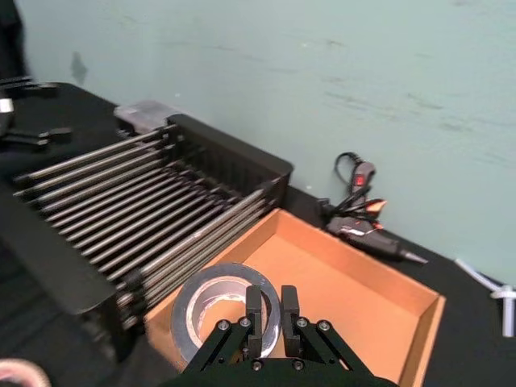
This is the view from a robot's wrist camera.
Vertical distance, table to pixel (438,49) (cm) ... 23.4
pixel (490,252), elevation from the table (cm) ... 3.6
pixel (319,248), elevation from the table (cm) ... 1.7
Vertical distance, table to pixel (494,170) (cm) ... 13.4
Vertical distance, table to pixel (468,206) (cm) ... 8.3
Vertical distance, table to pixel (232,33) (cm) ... 20.2
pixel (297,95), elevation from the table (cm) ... 14.3
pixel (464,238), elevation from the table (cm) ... 4.0
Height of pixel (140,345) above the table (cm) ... 0.0
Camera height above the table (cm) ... 28.1
